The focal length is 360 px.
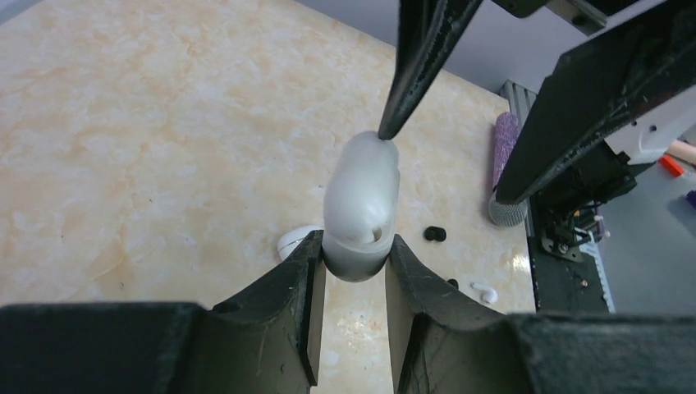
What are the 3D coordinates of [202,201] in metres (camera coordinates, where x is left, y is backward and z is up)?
(0.156, -0.365, -0.005)

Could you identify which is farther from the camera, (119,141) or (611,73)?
(119,141)

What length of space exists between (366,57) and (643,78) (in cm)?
54.7

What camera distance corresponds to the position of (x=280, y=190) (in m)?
0.405

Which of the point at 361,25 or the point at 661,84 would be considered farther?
the point at 361,25

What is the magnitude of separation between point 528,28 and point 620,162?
14.33 inches

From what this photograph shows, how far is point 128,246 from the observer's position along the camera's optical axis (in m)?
0.316

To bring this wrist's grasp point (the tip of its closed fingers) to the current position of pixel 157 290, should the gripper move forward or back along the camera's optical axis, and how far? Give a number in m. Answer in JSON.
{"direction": "forward", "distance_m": 0.156}

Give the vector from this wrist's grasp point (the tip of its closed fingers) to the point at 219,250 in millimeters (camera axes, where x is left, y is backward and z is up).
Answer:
(130, -194, -33)

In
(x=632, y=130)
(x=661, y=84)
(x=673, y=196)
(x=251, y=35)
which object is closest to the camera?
(x=661, y=84)

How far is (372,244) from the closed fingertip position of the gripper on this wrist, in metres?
0.033

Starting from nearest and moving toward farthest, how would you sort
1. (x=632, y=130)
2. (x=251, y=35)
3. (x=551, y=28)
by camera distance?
(x=632, y=130), (x=251, y=35), (x=551, y=28)

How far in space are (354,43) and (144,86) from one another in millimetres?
354

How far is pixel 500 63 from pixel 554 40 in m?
0.102

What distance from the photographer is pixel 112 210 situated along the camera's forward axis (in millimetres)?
329

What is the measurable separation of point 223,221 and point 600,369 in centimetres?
36.6

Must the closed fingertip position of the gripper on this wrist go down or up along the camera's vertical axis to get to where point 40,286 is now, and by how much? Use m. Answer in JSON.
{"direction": "down", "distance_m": 0.052}

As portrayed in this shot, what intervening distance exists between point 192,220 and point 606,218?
2.085 feet

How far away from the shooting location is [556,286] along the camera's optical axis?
1.542 ft

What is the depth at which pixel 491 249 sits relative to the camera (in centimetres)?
46.9

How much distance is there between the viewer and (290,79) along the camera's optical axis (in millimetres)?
516

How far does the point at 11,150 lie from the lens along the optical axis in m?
0.327

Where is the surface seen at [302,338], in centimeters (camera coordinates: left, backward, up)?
(1.2, -8.3, -3.3)

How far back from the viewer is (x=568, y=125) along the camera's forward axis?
0.428ft

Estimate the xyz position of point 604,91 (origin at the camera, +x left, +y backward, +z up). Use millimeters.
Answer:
(-87, -121, 36)

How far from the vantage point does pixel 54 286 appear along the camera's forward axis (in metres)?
0.282

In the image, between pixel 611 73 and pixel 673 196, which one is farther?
pixel 673 196
